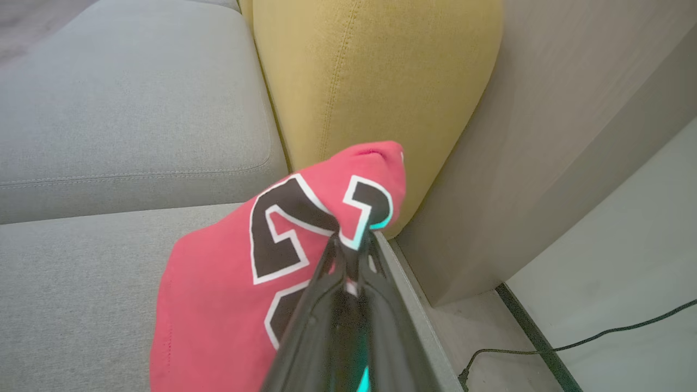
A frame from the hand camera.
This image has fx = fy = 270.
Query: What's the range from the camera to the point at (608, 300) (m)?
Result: ~0.496 m
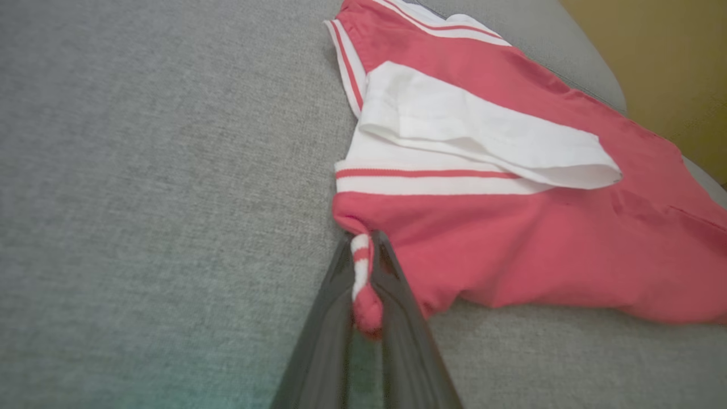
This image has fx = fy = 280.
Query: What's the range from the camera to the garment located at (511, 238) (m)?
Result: ~0.112 m
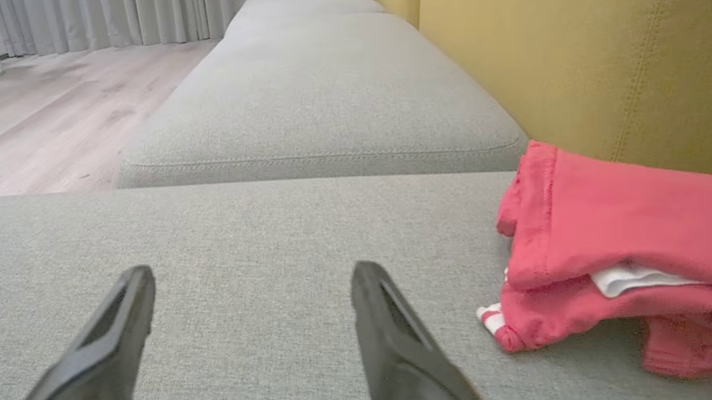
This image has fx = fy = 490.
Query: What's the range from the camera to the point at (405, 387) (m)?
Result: ~0.081 m
